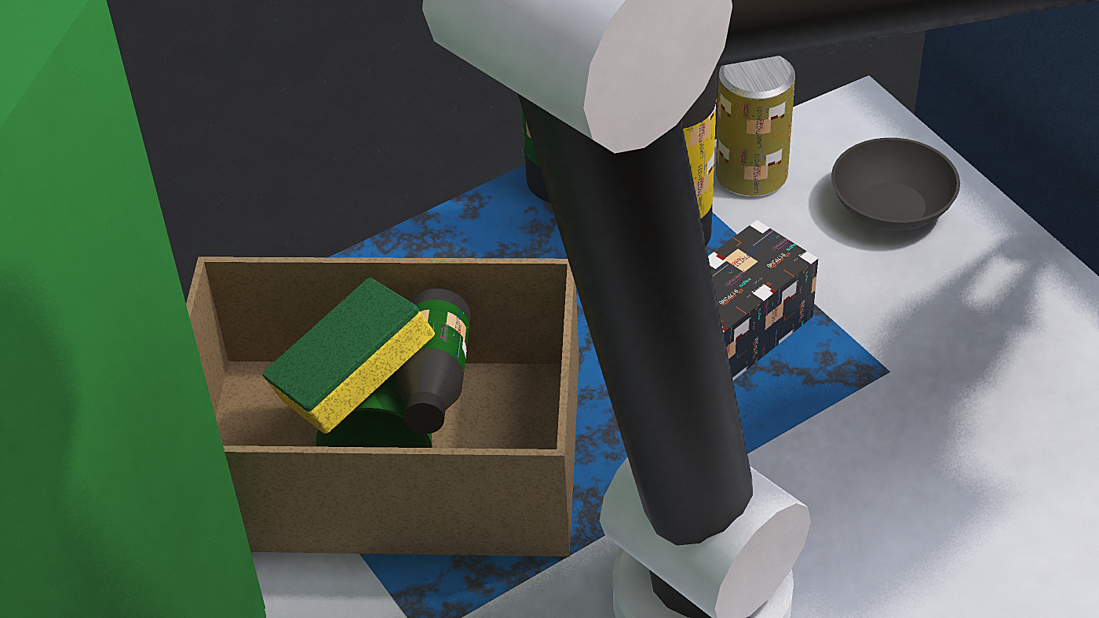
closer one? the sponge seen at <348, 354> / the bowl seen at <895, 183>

sponge

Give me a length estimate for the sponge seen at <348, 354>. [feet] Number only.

0.4

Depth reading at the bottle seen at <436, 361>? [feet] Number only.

4.4

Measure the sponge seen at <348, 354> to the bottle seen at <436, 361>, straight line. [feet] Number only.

0.2

